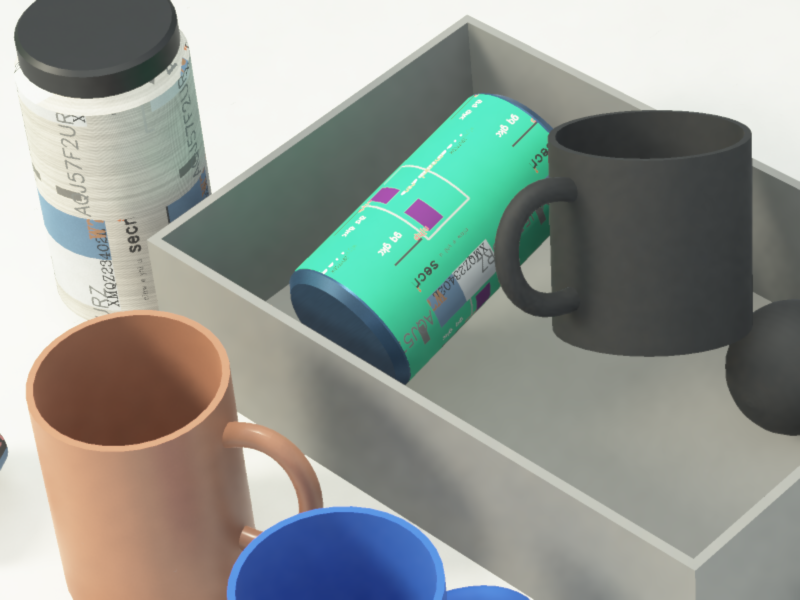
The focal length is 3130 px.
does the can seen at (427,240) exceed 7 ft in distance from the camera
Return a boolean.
false

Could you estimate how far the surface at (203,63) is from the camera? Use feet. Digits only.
5.0

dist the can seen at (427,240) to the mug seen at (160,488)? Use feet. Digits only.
0.5

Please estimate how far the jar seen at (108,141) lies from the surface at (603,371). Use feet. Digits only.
0.8

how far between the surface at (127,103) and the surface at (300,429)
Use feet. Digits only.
0.5

